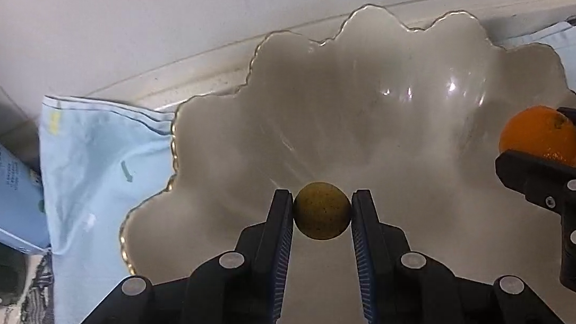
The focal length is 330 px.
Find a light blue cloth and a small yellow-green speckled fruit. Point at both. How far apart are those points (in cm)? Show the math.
Light blue cloth: at (97, 158), depth ≈ 17.3 cm
Small yellow-green speckled fruit: at (323, 210), depth ≈ 11.3 cm
Difference across the image ≈ 14.5 cm
Depth difference = 17.3 - 11.3 = 6.0 cm
Total distance = sqrt(difference across the image^2 + depth difference^2) = sqrt(14.5^2 + 6.0^2) = 15.7 cm
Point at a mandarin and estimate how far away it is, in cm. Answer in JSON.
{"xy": [540, 137], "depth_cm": 12.4}
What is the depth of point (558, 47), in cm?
25.8
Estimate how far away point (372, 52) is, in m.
0.196
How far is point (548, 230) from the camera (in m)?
0.165
